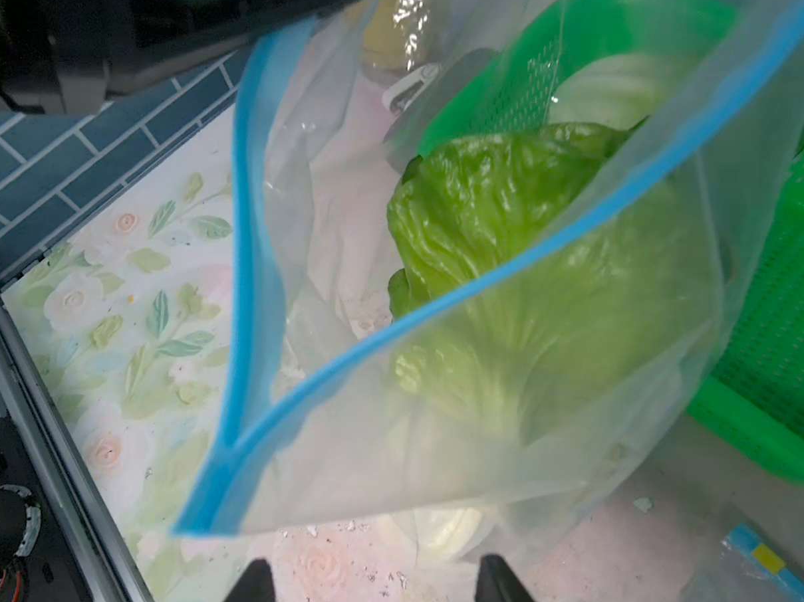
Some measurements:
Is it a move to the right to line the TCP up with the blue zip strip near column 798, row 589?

yes

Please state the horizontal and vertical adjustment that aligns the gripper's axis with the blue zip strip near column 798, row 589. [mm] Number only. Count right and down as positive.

[262, 169]

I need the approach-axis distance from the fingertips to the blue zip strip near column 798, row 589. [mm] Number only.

114

